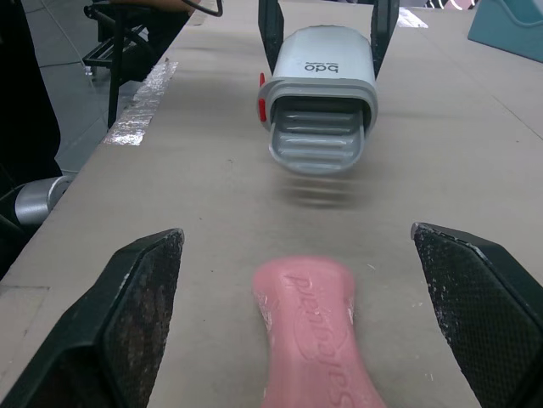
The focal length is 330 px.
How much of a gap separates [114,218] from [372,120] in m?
0.163

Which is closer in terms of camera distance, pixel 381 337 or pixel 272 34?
pixel 381 337

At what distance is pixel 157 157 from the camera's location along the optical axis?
0.251m

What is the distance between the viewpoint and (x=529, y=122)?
336mm

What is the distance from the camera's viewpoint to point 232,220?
0.670 feet

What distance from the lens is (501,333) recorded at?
0.063 metres

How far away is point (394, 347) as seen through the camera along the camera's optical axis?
0.482ft

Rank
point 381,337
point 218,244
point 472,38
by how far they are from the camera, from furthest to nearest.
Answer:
1. point 472,38
2. point 218,244
3. point 381,337

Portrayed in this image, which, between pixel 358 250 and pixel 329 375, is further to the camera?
pixel 358 250

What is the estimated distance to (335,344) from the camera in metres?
0.127

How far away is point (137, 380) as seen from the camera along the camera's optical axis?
0.211 ft

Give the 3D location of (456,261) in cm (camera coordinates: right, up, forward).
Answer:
(4.3, -1.3, 7.8)

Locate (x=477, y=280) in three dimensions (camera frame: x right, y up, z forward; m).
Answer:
(0.043, -0.016, 0.071)

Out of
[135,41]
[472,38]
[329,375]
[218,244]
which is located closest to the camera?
[329,375]

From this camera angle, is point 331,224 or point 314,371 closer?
point 314,371

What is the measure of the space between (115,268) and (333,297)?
9.5 centimetres

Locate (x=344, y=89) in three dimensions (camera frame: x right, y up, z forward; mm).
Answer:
(39, 63, 184)

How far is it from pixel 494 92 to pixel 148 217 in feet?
1.327

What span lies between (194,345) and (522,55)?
60.3 cm

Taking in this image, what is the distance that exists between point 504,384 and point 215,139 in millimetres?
248

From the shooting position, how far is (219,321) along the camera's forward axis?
5.99 inches

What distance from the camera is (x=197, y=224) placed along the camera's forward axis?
0.199 m

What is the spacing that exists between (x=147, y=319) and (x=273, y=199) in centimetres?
15.6
